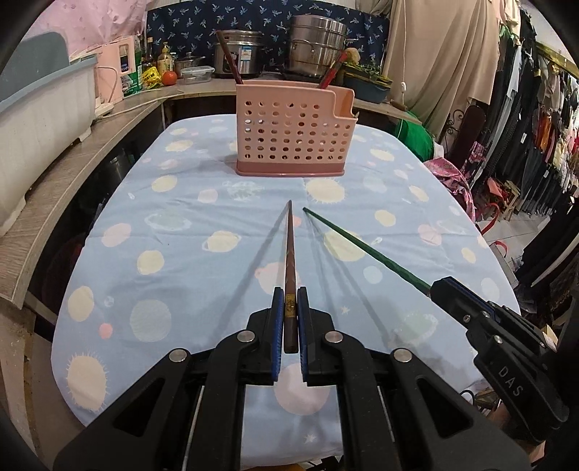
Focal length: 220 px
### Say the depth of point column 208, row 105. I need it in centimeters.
73.1

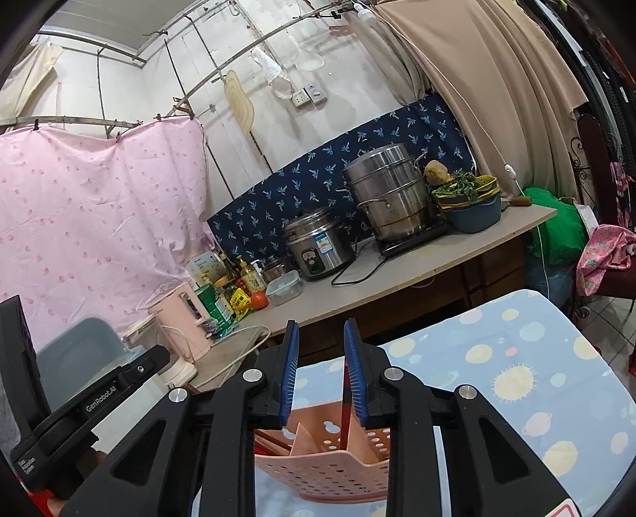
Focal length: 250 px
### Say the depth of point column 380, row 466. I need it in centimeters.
16.4

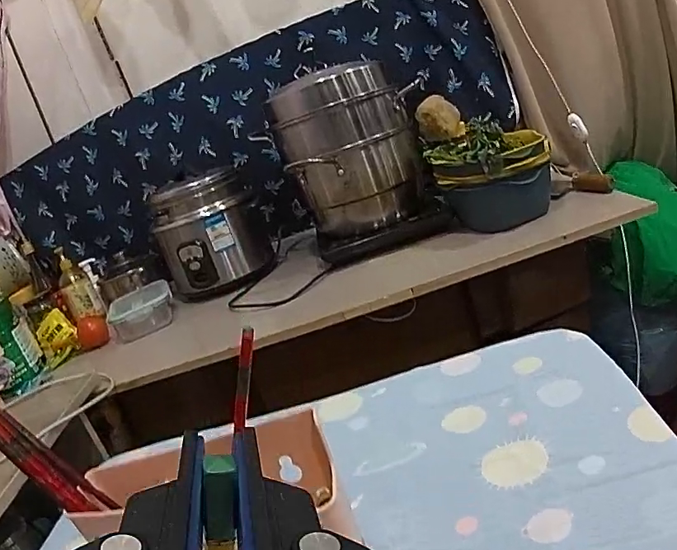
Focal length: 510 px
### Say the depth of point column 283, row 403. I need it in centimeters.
94.9

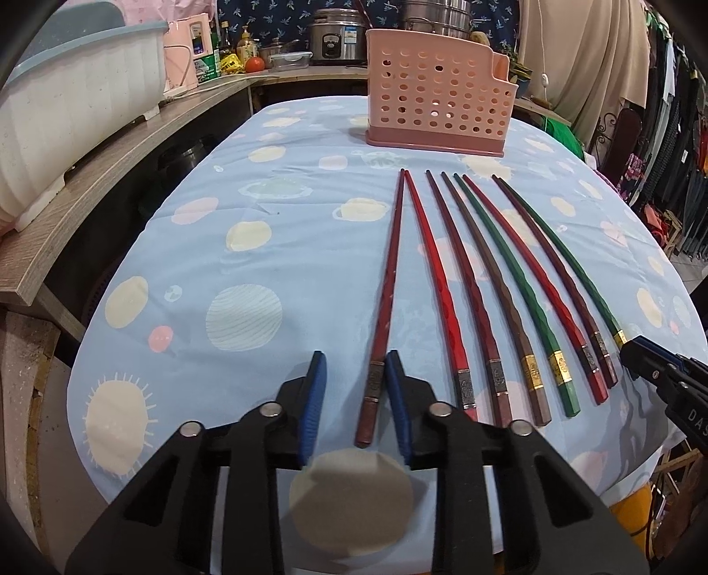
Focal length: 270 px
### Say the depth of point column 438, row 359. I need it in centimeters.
13.0

